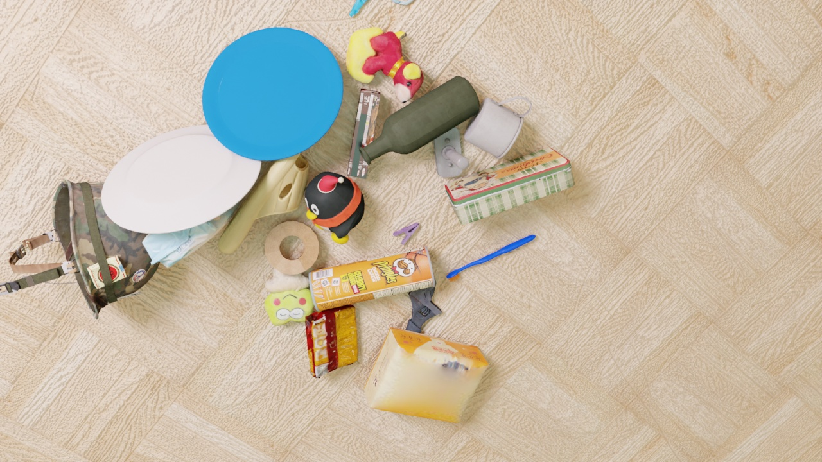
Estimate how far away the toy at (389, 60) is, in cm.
95.4
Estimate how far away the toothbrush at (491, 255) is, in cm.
109.9
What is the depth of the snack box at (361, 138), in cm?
98.8
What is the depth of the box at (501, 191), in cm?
100.6
